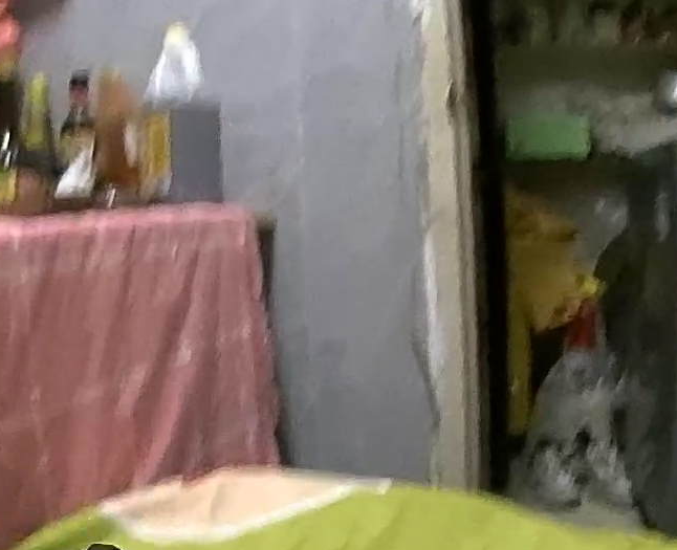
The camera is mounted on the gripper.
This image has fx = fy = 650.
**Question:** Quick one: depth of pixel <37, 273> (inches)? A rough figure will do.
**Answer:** From where the picture was taken, pixel <37, 273> is about 18 inches away.

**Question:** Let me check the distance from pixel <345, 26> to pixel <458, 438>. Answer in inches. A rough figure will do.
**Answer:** Taking depth into account, pixel <345, 26> and pixel <458, 438> are 22 inches apart.

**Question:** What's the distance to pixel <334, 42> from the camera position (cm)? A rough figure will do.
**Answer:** The camera sees pixel <334, 42> at a depth of 82 centimetres.

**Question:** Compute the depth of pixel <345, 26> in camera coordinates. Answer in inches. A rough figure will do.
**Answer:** The depth of pixel <345, 26> is 32 inches.

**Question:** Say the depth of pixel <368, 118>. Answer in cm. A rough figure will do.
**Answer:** The z-distance from the camera to pixel <368, 118> is 82 centimetres.

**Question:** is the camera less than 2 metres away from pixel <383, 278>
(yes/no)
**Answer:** yes

